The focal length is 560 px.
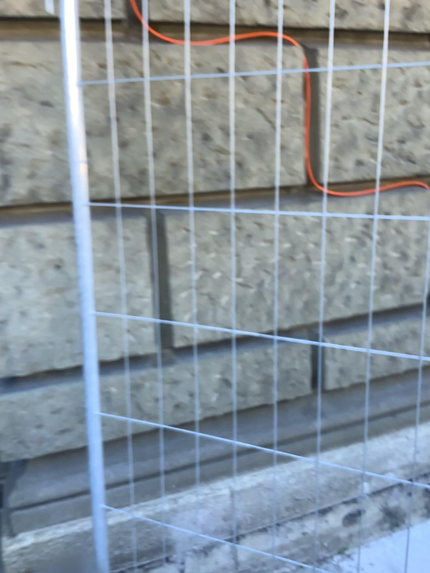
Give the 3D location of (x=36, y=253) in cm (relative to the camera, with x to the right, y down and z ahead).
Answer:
(-53, -10, 168)

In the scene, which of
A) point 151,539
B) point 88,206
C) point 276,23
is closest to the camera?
point 88,206

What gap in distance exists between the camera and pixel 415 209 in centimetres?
216

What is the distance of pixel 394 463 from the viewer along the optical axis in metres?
2.31

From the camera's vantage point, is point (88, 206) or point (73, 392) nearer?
point (88, 206)

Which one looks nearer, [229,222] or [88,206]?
[88,206]

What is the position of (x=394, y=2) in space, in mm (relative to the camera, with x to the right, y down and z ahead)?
(639, -1009, 1986)

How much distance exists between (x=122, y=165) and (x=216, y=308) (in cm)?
55

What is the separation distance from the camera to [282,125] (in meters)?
1.87

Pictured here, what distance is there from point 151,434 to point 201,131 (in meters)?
1.05

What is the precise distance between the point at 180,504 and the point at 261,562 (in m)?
0.41

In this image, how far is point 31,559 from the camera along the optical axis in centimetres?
183

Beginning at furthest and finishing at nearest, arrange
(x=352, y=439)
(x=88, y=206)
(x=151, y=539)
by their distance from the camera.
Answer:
(x=352, y=439)
(x=151, y=539)
(x=88, y=206)

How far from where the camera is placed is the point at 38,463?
188 centimetres

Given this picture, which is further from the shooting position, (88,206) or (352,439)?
(352,439)

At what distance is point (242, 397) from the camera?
6.67 feet

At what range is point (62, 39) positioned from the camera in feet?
4.61

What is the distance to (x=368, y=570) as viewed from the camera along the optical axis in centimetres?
213

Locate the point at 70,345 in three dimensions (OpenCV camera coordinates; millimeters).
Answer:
(-454, 185, 1783)

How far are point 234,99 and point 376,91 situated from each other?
1.78 feet

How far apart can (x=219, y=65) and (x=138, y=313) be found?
81 centimetres

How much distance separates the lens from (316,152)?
1.97m

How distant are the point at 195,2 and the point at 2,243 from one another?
0.92 meters
